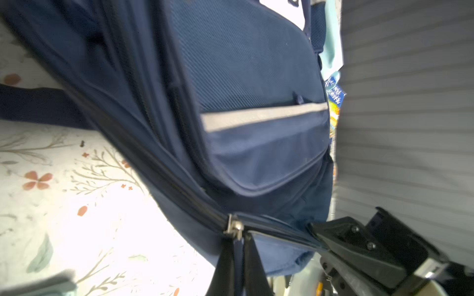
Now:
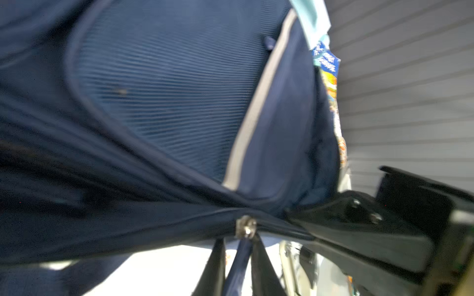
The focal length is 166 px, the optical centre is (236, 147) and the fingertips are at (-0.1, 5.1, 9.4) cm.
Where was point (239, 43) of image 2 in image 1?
[277, 82]
